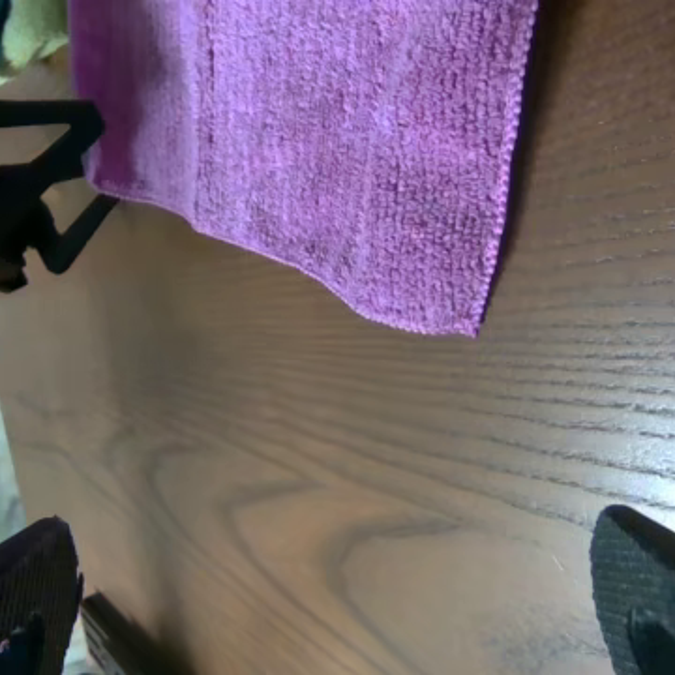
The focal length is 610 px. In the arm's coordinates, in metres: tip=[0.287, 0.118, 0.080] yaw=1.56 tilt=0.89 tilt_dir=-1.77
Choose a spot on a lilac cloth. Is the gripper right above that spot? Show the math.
Lilac cloth: at (312, 119)
Spot straight below the gripper: (613, 409)
Error right in the picture ≈ -0.120 m
Error up in the picture ≈ 0.074 m
Picture right, in the arm's axes = (cos(yaw), sin(yaw)) = (cos(1.56), sin(1.56)) = (0.011, 1.000)
Picture up, in the arm's axes = (-sin(yaw), cos(yaw)) = (-1.000, 0.011)
Move = error right * picture right + error up * picture up = -0.120 * (0.011, 1.000) + 0.074 * (-1.000, 0.011) = (-0.075, -0.119) m
Target = tip + move = (0.287, 0.118) + (-0.075, -0.119) = (0.212, -0.001) m
Distance to move = sqrt((-0.075)^2 + (-0.119)^2) = 0.141 m
Lined up (within 0.02 m)? 0.141 >= 0.02, so no
